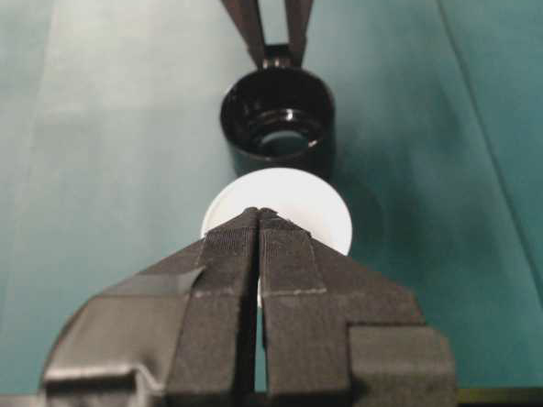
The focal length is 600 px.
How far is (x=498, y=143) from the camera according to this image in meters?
0.41

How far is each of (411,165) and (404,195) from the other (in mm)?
25

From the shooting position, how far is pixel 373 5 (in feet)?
1.61

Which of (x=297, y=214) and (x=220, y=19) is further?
(x=220, y=19)

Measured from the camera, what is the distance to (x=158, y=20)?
512 mm

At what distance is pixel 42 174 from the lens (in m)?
0.44

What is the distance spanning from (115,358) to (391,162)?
357mm

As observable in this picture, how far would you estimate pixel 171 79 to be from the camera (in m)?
0.48

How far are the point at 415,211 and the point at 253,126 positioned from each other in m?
0.12

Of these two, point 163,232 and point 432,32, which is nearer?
point 163,232

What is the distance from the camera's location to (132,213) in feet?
1.36

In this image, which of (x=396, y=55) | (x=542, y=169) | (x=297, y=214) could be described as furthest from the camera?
(x=396, y=55)

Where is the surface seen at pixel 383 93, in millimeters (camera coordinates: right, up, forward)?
(83, 81, 443)

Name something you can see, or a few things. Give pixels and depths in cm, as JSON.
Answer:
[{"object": "cup", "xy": [315, 203], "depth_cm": 34.0}, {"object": "holder", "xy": [279, 126], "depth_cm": 42.3}]

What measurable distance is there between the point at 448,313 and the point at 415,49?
8.44 inches

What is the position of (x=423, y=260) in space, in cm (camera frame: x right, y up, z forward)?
(9.5, -3.6, 37.1)

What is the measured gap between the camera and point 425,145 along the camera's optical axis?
415 millimetres

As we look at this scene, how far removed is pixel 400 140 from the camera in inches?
16.53
